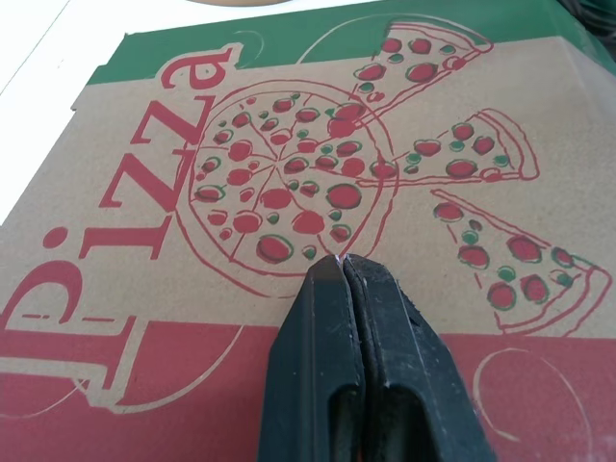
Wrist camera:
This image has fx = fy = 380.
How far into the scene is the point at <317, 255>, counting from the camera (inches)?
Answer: The point at <317, 255> sits about 4.4 inches away.
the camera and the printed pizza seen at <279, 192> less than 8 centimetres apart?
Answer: nope
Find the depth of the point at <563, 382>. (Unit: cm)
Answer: About 8.3 centimetres.
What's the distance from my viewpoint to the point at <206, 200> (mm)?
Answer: I'd estimate 132 millimetres.
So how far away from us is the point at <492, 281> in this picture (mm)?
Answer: The depth is 98 millimetres.
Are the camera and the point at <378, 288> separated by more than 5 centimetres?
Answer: yep
